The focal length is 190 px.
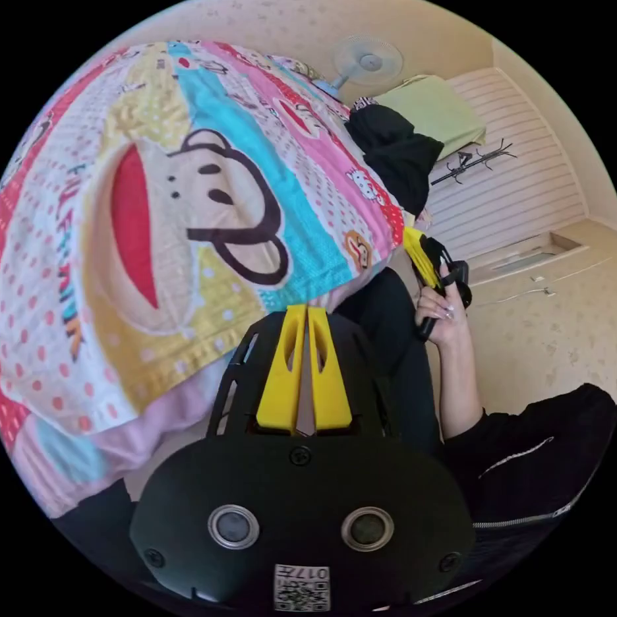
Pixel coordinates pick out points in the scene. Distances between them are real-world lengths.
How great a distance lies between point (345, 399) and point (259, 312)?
0.100 m

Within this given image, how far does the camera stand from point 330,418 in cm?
6.3

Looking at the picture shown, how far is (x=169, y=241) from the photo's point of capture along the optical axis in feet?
0.377

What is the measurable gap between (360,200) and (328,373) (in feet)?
1.477

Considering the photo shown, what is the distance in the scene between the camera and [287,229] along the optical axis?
20.2 cm

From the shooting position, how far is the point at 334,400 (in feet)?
0.228

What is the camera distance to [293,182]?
9.68 inches

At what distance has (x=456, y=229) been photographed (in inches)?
77.62

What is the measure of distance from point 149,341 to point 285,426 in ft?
0.327

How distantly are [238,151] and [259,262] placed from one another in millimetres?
178

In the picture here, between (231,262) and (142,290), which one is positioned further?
(231,262)

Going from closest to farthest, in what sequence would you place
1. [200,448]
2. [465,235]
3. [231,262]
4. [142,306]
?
1. [200,448]
2. [142,306]
3. [231,262]
4. [465,235]

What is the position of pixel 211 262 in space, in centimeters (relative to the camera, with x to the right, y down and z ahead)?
(-7.5, -3.7, 13.3)

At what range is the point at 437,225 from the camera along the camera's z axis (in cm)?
215.5

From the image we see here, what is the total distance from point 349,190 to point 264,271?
0.355 meters

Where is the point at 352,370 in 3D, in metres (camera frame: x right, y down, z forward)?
(0.020, 0.028, 0.082)

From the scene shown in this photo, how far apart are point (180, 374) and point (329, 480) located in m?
0.105

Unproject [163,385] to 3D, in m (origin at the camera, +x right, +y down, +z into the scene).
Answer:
(-0.089, 0.047, 0.089)

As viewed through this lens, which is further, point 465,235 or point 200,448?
point 465,235

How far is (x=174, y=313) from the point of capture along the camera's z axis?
0.353 ft

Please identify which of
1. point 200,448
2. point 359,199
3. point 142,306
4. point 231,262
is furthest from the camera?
point 359,199

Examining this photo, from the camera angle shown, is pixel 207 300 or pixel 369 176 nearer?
pixel 207 300

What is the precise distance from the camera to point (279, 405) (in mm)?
67
